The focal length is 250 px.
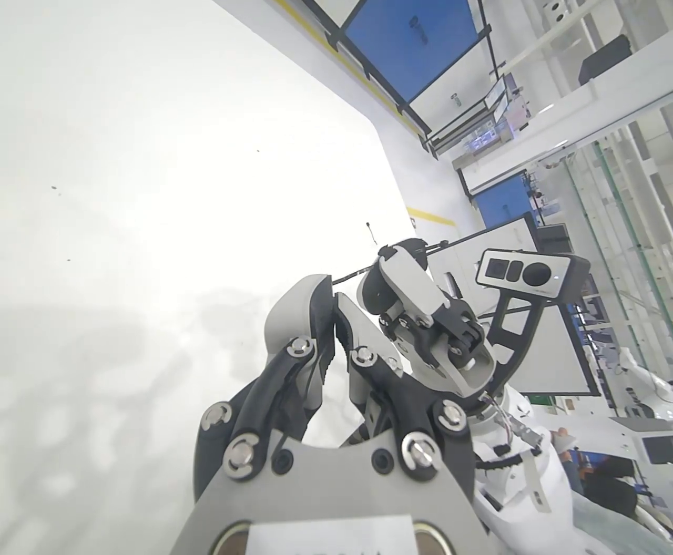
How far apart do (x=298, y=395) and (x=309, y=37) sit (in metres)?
2.59

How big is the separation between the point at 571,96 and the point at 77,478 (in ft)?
15.02

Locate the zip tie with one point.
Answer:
(354, 274)

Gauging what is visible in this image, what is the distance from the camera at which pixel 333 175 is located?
0.42 metres

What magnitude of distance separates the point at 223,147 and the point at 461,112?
4060 millimetres

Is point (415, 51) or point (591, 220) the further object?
point (591, 220)

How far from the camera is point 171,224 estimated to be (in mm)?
207

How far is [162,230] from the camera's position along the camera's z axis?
20.1 cm

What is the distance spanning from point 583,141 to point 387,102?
7.836ft

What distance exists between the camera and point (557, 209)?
338.6 cm

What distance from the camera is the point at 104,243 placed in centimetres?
17.0

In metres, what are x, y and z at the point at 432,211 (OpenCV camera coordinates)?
(1.126, -0.858, 2.625)

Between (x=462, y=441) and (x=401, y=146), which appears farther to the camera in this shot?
(x=401, y=146)

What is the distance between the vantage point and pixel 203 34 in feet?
0.94

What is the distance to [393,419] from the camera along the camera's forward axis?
70 millimetres

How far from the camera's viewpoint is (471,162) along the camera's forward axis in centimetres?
346.0

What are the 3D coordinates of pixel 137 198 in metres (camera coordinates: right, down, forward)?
(-0.153, -0.074, 0.192)

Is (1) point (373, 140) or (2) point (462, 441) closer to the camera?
(2) point (462, 441)
